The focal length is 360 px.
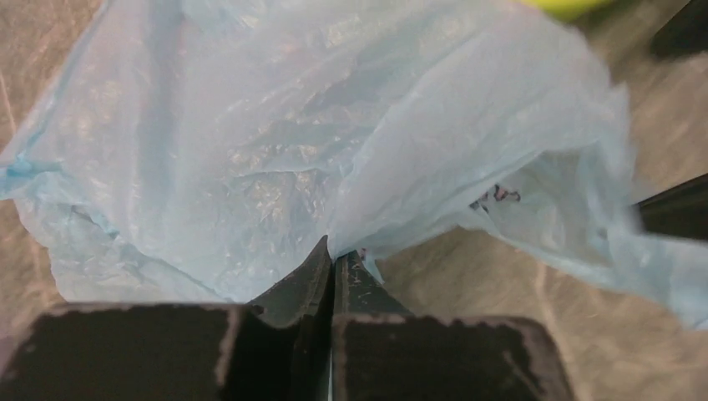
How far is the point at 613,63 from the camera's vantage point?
0.226m

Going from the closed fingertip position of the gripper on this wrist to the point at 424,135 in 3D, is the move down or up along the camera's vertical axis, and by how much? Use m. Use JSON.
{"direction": "up", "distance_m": 0.045}

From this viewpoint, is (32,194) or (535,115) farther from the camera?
(32,194)

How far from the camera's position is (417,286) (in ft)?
0.776

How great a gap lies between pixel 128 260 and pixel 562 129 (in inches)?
10.53

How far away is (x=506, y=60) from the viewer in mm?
149

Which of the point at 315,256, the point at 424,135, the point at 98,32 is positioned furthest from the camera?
the point at 98,32

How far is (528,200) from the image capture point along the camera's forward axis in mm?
199

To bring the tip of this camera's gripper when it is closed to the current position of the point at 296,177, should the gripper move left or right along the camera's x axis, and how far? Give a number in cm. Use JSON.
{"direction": "left", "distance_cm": 2.8}

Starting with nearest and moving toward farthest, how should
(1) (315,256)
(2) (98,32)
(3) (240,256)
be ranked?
(1) (315,256)
(3) (240,256)
(2) (98,32)

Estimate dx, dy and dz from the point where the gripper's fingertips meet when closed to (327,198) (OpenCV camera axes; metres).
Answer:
(-0.009, -0.020, 0.063)

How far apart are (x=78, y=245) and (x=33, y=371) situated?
10.82 inches

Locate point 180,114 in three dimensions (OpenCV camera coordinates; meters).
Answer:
(-0.118, -0.061, 0.246)

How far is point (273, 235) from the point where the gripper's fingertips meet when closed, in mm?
85

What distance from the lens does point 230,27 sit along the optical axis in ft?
0.798

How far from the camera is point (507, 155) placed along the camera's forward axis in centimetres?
14.9

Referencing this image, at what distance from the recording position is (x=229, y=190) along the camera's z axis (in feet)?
0.751

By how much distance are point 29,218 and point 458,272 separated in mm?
308

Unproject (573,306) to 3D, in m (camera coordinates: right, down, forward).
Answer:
(0.136, 0.064, 0.220)

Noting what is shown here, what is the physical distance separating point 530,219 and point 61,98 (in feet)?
1.064

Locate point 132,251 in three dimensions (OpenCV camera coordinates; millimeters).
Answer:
(-151, 33, 244)

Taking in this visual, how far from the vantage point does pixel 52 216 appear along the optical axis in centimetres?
25.4

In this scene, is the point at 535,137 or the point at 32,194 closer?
the point at 535,137

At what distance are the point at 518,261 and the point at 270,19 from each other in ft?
0.729

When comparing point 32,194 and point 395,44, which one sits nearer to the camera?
point 395,44

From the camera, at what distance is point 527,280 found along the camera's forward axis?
0.226 m

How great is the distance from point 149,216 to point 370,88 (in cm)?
16.6
